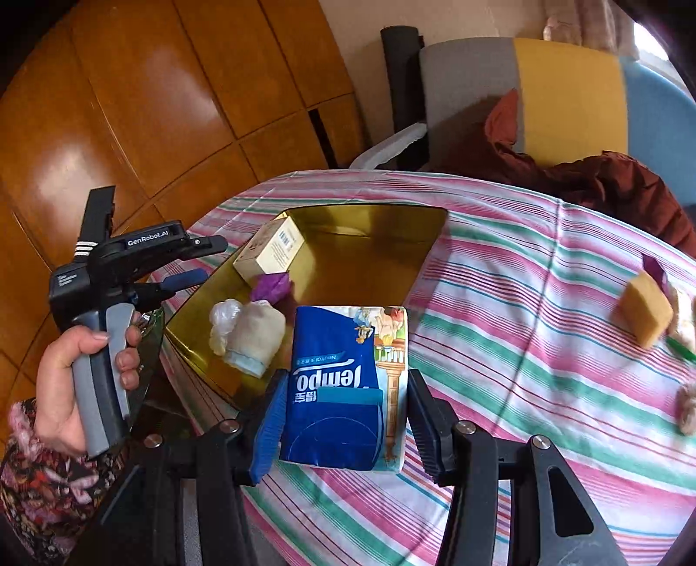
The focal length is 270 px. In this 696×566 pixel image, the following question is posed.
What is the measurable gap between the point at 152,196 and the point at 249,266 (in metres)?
0.652

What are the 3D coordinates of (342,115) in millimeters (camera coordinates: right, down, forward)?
(-21, -944, 1096)

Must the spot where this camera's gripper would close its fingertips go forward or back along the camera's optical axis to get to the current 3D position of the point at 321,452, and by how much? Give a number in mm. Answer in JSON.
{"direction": "back", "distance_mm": 34}

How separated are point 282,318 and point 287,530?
197mm

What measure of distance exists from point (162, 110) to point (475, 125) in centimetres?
102.2

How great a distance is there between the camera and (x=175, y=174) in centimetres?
67.3

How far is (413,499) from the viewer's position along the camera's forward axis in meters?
0.140

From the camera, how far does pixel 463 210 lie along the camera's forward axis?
0.335m

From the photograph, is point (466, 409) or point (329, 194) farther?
point (329, 194)

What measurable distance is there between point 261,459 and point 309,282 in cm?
27.8

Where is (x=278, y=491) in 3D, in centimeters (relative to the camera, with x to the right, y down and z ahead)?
(-5.4, 14.8, 16.9)

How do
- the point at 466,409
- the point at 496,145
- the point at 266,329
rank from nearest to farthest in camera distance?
the point at 466,409 < the point at 266,329 < the point at 496,145

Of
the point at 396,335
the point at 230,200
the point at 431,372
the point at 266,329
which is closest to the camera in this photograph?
the point at 396,335

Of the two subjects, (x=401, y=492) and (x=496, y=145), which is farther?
(x=496, y=145)

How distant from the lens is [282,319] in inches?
10.30

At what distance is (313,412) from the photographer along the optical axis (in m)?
0.101

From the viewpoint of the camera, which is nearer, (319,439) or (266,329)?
(319,439)

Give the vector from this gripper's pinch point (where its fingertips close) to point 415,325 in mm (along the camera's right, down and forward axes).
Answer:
(63, -17, 111)

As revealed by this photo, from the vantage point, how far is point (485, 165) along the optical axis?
0.552m

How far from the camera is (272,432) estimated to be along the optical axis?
3.26 inches

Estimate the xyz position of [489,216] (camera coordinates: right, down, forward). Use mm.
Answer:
(194, -119, 310)

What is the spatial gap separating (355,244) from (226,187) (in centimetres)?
74.1

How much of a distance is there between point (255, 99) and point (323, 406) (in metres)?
1.122

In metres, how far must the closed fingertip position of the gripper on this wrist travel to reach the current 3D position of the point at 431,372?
0.103

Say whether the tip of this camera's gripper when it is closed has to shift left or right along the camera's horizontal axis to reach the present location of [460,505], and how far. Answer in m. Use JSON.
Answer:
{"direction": "right", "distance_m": 0.026}

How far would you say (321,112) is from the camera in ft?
3.301

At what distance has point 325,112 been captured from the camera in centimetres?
102.4
